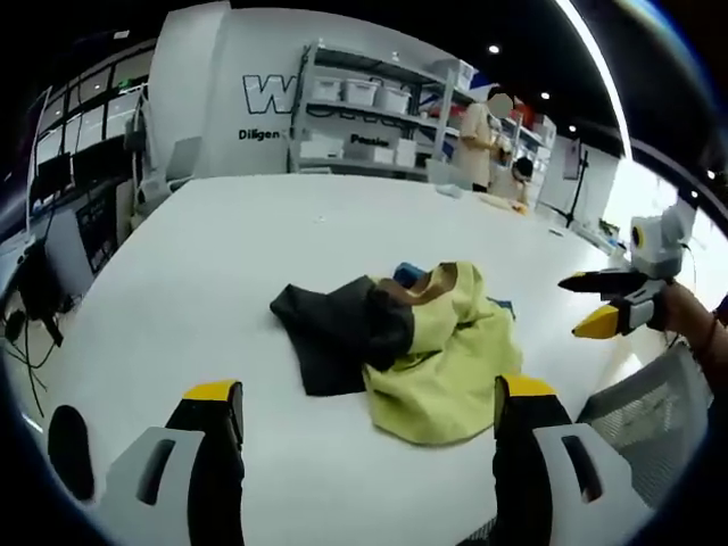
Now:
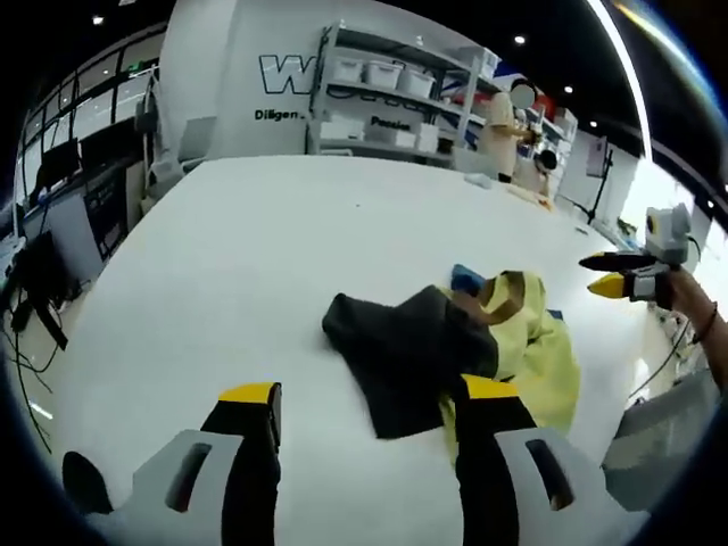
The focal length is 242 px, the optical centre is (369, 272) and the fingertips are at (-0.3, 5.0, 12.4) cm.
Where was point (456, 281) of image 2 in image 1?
[397, 275]
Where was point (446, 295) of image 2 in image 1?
[374, 281]
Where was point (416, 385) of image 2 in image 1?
[343, 353]
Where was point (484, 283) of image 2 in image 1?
[421, 275]
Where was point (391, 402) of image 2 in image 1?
[323, 368]
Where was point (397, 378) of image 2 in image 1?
[328, 348]
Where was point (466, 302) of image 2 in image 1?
[391, 286]
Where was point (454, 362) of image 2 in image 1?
[372, 333]
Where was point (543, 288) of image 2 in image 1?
[478, 275]
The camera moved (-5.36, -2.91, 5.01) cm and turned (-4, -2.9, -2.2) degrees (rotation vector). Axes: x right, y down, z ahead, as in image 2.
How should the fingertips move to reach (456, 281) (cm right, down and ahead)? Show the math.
Match in image 1: (397, 275)
Lens distortion: too large to triangulate
Depth ≈ 30.0 cm
Right of the camera ≈ 11.3 cm
Down from the camera ≈ 1.1 cm
From the fingertips = (right, down, depth) - fingertips = (11.3, 1.1, 30.0) - (-0.3, 5.0, 12.4) = (11.6, -3.9, 17.6) cm
Is that point where the fingertips would close? no
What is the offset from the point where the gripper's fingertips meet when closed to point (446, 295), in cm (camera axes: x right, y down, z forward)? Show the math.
Match in image 1: (374, 281)
Lens distortion: small
Corrected for the turn = (374, 281) rotated by (4, 2.9, 2.2) degrees = (386, 265)
Disparity in x = 386 - 446 = -60 px
Pixels from centre = 386 - 369 = 17 px
Depth = (focal length · move right - pixels from centre · move ahead) / disparity = (242 · (-5.36) - 17 · 5.01) / (-60) = (-1297.12 - 85.17) / (-60) = -1382.29 / (-60) = 23.0 cm
Right of the camera ≈ 7.6 cm
Down from the camera ≈ 2.2 cm
From the fingertips = (right, down, depth) - fingertips = (7.6, 2.2, 23.0) - (-0.3, 5.0, 12.4) = (7.9, -2.8, 10.6) cm
Is that point where the fingertips would close? no
